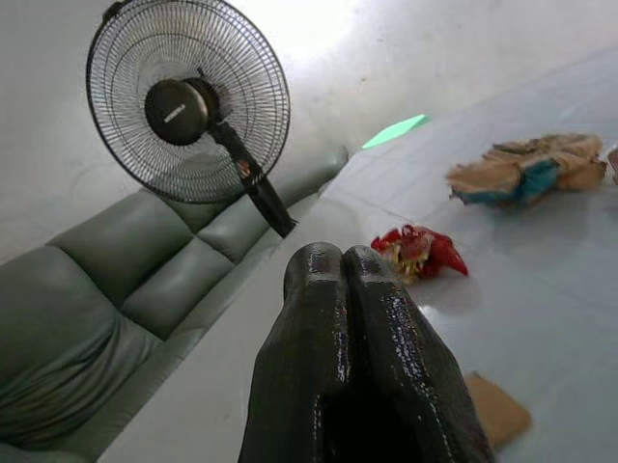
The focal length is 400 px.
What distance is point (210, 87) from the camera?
2.623 feet

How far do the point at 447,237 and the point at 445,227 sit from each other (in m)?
0.070

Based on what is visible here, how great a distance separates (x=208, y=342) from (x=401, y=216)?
10.45 inches

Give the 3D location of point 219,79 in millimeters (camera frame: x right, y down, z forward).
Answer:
(-182, -306, 789)

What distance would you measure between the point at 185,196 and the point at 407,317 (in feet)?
2.860

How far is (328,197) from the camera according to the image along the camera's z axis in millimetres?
705

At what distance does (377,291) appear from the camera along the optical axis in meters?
0.073

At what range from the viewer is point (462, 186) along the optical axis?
0.345m

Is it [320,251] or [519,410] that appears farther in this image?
[519,410]

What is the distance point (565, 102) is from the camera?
20.29 inches

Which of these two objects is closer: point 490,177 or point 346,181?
point 490,177

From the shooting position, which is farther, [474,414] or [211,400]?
[211,400]

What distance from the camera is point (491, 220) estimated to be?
348mm

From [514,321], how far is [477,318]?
0.023 meters

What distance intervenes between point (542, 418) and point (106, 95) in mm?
866

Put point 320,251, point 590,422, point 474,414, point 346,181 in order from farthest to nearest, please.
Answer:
1. point 346,181
2. point 590,422
3. point 320,251
4. point 474,414

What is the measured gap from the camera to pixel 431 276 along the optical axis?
1.047 feet

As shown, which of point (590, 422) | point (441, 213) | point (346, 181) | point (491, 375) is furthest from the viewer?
point (346, 181)

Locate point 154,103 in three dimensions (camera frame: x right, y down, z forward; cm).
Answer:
(-29.7, -24.5, 75.0)

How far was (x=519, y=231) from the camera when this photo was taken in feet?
1.020

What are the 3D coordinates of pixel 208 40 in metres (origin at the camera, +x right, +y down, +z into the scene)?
(-0.193, -0.363, 0.740)

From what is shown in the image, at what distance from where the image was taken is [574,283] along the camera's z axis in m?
0.232

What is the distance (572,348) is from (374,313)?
18.2 centimetres
